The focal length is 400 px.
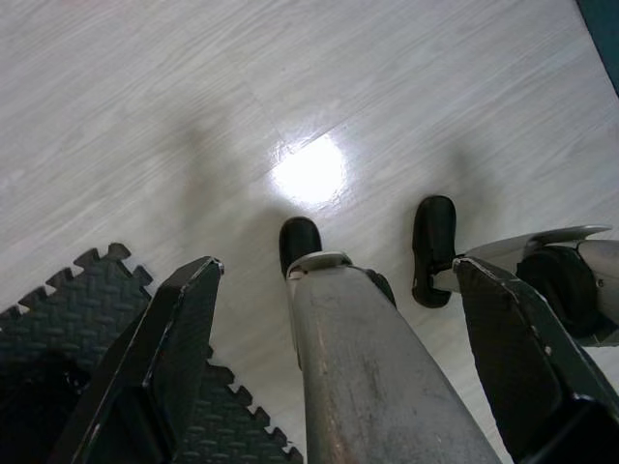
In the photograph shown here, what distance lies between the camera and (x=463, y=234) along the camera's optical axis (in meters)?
0.671

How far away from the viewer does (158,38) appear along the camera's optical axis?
23.90 inches

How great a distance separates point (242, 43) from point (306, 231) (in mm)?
312

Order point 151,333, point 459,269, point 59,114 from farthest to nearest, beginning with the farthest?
point 59,114 → point 459,269 → point 151,333

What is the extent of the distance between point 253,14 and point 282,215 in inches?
12.44

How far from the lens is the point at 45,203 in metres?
0.616

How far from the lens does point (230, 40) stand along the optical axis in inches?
24.21

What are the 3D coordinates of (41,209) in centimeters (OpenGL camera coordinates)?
(-42.6, 3.0, -61.6)

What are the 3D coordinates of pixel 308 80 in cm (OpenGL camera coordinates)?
(-0.7, 23.6, -63.0)

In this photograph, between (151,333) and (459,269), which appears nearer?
(151,333)

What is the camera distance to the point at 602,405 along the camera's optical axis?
6.3 centimetres

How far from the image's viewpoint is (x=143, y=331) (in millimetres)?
75

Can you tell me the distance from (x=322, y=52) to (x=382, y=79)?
0.347 feet

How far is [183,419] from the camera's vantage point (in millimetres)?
79

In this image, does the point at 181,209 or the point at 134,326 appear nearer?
the point at 134,326

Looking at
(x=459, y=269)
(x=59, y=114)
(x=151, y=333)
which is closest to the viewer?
(x=151, y=333)

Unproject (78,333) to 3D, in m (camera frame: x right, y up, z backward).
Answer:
(-0.368, -0.165, -0.618)

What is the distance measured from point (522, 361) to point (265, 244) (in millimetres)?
580

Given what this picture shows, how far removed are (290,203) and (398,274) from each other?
218mm

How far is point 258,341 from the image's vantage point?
0.658 meters

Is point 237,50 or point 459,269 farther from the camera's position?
point 237,50

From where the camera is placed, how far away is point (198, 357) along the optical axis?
8.9cm

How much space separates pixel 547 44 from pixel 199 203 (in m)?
0.631
